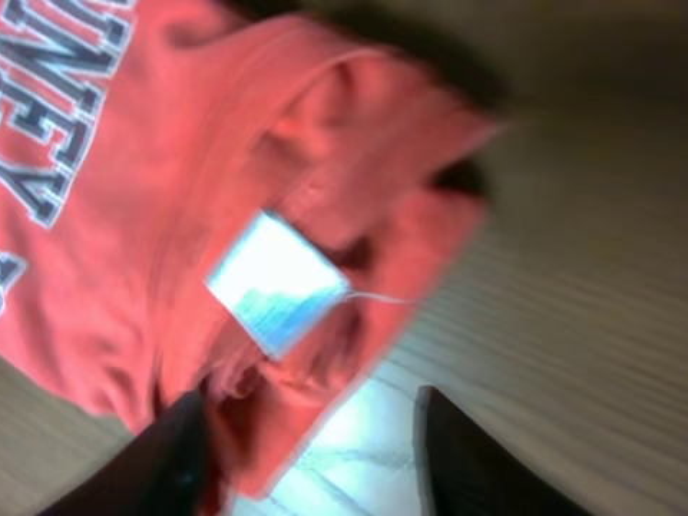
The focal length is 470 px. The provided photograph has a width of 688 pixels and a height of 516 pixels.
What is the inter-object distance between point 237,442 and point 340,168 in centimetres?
10.0

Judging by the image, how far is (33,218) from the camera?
174mm

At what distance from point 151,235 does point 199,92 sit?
0.05m

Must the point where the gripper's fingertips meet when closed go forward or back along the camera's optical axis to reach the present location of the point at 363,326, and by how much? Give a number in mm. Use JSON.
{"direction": "forward", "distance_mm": 62}

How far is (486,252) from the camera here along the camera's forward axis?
193 mm

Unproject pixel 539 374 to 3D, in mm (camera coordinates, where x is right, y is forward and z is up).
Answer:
(80, 197, -48)

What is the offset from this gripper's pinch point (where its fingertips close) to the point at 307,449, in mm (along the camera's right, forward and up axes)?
(-10, 131, -59)

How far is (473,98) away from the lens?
184 mm

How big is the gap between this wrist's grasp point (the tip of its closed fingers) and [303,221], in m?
0.06

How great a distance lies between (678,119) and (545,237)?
0.06m

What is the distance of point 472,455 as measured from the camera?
69 mm

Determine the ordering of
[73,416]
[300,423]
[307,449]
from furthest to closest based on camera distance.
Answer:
[73,416], [307,449], [300,423]

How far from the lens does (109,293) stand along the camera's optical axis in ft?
0.56

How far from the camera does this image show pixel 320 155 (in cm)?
13.8

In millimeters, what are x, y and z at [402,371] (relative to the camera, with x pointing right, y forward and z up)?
(25, 209, -51)

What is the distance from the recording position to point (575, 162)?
0.18 metres

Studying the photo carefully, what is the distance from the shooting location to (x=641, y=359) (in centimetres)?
18.8

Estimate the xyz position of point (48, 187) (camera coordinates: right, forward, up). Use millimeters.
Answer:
(-115, 171, 28)

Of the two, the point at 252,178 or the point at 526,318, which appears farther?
the point at 526,318

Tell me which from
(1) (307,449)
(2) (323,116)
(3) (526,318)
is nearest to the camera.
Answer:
(2) (323,116)

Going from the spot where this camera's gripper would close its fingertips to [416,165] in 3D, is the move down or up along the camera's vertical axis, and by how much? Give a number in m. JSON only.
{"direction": "up", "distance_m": 0.062}

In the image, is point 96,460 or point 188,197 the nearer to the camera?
point 188,197

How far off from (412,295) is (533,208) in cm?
6.7

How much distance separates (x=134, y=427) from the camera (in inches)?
7.16

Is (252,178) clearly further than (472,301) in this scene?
No

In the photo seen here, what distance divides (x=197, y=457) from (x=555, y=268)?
155mm

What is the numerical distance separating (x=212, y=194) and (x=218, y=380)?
6.1 centimetres
